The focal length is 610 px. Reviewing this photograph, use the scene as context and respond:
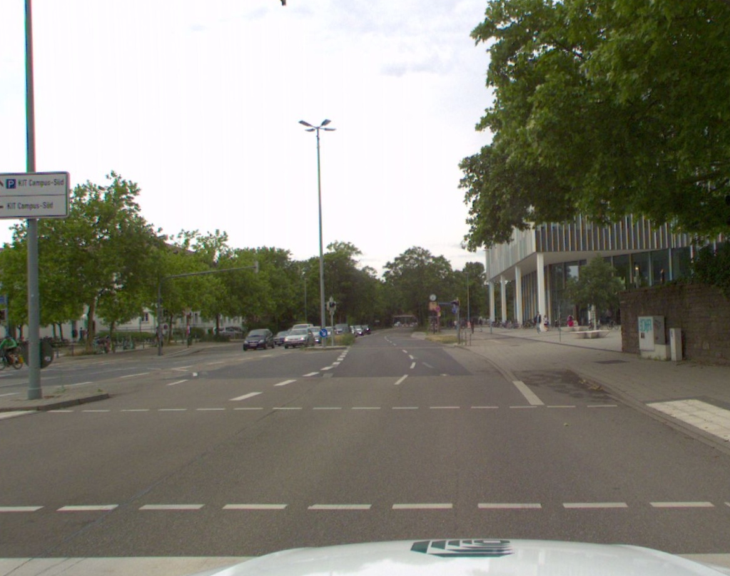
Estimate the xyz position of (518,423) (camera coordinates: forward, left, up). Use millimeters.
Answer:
(8648, -2295, -1976)

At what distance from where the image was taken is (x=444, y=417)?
375 inches

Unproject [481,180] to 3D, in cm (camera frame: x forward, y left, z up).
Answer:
(1784, -356, 313)

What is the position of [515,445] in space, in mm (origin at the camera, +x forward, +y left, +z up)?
(7118, -1853, -1887)

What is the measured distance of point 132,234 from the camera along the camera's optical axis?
42.9 meters

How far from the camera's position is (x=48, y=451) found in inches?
317

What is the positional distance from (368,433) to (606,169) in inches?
296

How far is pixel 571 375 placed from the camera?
15710 mm

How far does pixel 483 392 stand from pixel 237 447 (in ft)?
21.6

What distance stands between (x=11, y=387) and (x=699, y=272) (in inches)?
819

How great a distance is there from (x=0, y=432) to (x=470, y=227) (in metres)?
12.7

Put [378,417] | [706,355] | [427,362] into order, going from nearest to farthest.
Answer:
[378,417]
[706,355]
[427,362]

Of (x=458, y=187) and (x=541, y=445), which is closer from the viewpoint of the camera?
(x=541, y=445)

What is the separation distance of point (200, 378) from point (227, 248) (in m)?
54.9

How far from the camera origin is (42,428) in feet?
32.5

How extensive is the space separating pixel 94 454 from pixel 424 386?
819cm

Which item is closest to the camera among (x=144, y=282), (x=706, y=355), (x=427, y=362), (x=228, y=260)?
(x=706, y=355)

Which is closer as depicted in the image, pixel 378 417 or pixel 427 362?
pixel 378 417

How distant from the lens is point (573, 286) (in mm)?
44634

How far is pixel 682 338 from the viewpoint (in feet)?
54.8

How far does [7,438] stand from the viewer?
9235 millimetres

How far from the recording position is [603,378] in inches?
549
